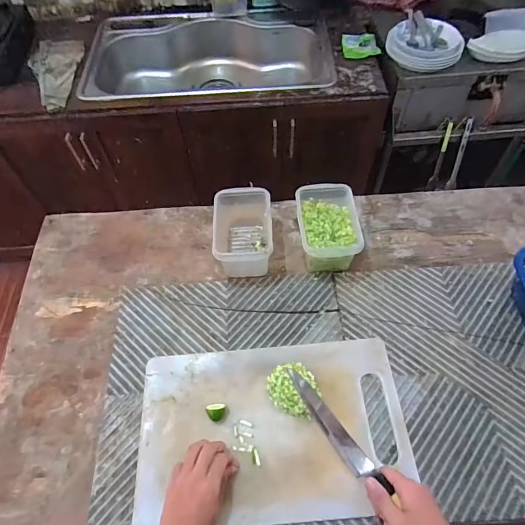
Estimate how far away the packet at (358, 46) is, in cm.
131.4
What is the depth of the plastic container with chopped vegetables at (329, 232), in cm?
74.0
